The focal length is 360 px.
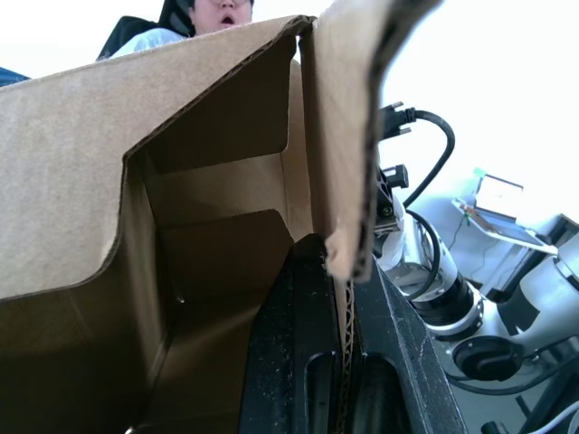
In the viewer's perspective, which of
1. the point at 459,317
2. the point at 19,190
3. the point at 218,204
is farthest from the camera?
the point at 459,317

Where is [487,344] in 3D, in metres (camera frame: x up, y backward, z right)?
(-0.127, -0.348, 0.193)

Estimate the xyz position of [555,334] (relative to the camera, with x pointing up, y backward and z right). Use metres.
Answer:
(-0.108, -0.319, 0.240)

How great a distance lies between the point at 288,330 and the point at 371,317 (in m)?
0.015

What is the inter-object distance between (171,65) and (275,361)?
0.053 meters

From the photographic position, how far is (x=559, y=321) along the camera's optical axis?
31.2 cm

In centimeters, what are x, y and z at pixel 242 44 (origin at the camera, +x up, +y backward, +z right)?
(2.9, -6.0, -0.8)

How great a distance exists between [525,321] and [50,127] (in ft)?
1.292

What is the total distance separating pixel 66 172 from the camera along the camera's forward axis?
5.8 centimetres

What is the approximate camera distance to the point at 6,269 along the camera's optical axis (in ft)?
0.177

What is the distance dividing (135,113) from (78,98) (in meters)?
0.012

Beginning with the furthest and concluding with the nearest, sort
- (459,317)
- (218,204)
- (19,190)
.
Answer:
(459,317)
(218,204)
(19,190)

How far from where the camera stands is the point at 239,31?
0.061m

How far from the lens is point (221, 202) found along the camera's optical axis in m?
0.169

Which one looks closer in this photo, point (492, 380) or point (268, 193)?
point (268, 193)

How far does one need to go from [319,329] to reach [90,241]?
4.0cm

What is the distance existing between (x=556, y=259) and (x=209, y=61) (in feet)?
1.204

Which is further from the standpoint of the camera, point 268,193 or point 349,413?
point 268,193

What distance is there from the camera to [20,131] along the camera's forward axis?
61 mm

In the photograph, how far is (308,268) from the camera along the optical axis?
0.246 feet

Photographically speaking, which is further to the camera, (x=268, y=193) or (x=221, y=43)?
(x=268, y=193)

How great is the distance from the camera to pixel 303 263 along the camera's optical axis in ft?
0.249

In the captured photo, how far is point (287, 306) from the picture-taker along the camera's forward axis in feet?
0.223
